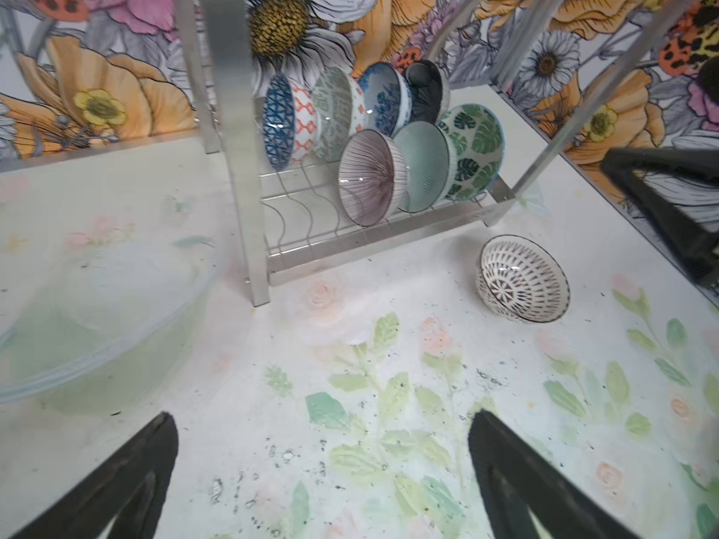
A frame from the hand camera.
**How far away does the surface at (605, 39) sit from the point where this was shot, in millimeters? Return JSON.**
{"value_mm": 612}

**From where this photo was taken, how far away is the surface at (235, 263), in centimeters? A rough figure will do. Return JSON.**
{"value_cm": 38}

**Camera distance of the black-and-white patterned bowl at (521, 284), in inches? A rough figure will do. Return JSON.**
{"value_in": 18}

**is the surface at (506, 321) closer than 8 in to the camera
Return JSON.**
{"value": false}

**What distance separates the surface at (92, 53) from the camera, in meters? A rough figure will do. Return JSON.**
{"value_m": 0.35}

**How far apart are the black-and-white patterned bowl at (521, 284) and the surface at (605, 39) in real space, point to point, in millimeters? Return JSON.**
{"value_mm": 513}

